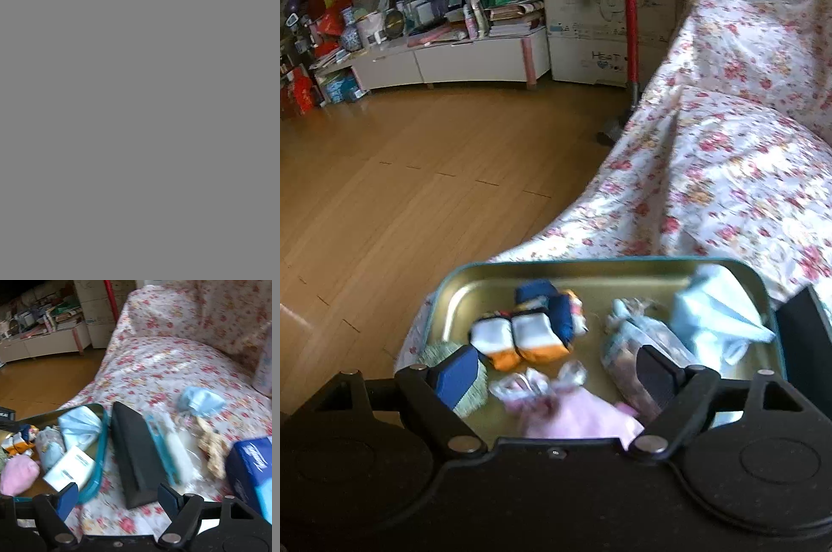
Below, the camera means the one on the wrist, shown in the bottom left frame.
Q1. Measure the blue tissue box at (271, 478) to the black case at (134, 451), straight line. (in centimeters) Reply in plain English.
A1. The distance from the blue tissue box at (271, 478) to the black case at (134, 451) is 18.5 centimeters.

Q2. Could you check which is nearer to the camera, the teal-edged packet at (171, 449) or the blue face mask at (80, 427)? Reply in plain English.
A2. Of the teal-edged packet at (171, 449) and the blue face mask at (80, 427), the shallower in depth is the teal-edged packet.

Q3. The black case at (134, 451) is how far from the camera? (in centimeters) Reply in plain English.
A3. The black case at (134, 451) is at a depth of 22.8 centimeters.

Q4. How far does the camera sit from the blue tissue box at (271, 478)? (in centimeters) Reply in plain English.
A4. The camera sees the blue tissue box at (271, 478) at a depth of 16.6 centimeters.

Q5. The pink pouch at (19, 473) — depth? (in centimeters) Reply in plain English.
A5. The pink pouch at (19, 473) sits 26.6 centimeters from the camera.

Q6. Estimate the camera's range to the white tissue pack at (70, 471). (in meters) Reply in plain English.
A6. The estimated depth of the white tissue pack at (70, 471) from the camera is 0.257 meters.

